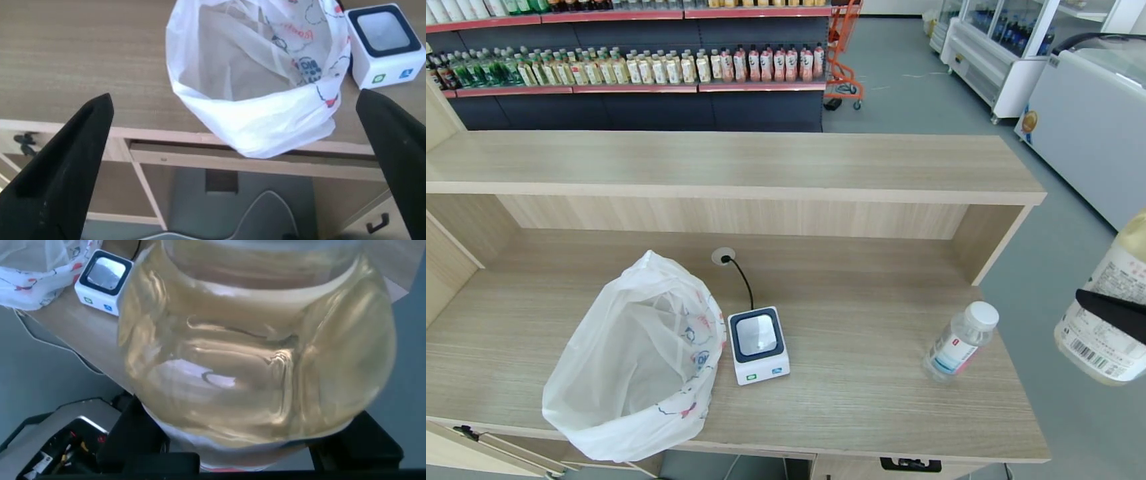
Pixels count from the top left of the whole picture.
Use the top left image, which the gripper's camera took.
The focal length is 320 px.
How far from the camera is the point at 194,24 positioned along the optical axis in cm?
43.5

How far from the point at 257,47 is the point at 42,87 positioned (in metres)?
0.317

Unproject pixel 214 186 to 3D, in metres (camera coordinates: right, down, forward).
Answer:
(-0.001, 0.221, 1.073)

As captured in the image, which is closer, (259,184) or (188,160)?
(188,160)

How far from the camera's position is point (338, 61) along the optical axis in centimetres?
41.2

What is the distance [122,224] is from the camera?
0.997 m

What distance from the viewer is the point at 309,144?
42.3 centimetres

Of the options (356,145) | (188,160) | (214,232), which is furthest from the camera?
(214,232)

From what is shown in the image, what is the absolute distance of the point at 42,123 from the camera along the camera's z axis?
0.417m

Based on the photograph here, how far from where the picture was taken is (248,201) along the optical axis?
1.051m

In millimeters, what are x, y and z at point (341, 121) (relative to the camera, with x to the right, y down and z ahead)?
(169, 2, 435)

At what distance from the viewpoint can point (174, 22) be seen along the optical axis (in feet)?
1.355

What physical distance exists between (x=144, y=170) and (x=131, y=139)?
135 mm

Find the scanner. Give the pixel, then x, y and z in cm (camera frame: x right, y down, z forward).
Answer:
(384, 45), at (22.9, -10.0, 44.1)

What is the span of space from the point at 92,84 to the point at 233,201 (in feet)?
2.334

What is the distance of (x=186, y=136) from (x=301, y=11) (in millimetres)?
264

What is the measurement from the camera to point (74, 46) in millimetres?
494

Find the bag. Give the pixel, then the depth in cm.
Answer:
(257, 42), 49.6 cm

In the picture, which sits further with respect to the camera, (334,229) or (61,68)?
(334,229)
